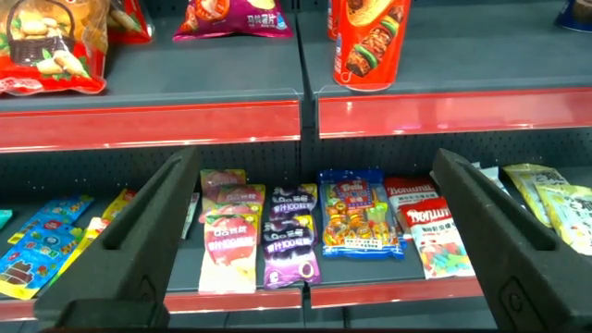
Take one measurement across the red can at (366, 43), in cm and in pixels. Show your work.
Real size ~ 6.1 cm
Edges: (337, 41), (401, 46)
Size in pixels = sqrt((401 - 337)**2 + (46 - 41)**2) = 64 px
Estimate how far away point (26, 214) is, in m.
0.733
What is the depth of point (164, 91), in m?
0.303
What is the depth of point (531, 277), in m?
0.075
